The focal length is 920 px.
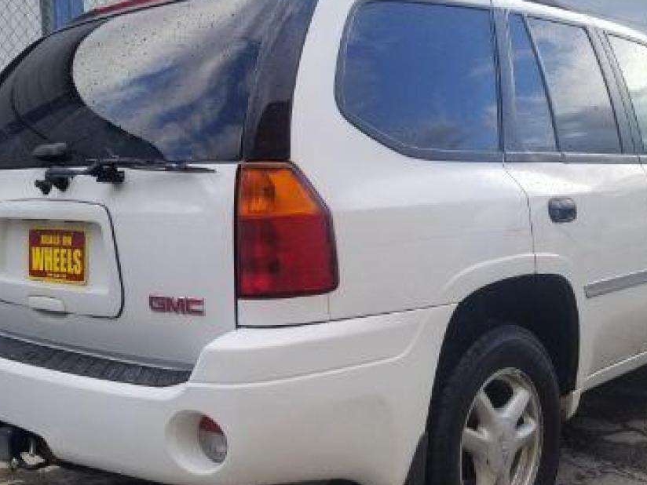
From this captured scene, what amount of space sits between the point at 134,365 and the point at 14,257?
69 centimetres

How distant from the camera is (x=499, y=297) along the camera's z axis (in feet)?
10.2

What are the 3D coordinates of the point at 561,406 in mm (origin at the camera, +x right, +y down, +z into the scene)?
(875, 608, 3407)

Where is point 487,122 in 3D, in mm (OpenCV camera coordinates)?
(551, -401, 3133)

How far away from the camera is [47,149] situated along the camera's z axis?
2795 millimetres

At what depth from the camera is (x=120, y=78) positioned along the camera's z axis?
2863 millimetres

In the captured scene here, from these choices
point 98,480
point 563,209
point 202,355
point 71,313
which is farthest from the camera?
point 98,480

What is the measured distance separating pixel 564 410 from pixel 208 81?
1922mm

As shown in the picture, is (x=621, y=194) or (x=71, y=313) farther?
(x=621, y=194)

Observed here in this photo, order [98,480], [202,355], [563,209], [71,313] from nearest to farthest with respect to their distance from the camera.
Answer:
[202,355] → [71,313] → [563,209] → [98,480]

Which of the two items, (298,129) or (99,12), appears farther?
(99,12)

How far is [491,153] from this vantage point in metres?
3.09

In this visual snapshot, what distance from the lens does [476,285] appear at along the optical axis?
2824 millimetres

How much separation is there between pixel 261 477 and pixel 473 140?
1.33 metres

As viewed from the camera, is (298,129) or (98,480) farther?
(98,480)

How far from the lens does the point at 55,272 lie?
2.81 metres

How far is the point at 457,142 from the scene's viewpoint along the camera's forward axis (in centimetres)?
296

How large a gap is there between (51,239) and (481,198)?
1350 mm

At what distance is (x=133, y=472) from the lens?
2.43 m

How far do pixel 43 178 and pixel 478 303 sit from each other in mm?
1432

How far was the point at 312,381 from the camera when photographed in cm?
235

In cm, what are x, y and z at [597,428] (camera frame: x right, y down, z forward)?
(134, 91, 452)

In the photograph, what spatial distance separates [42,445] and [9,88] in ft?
4.61
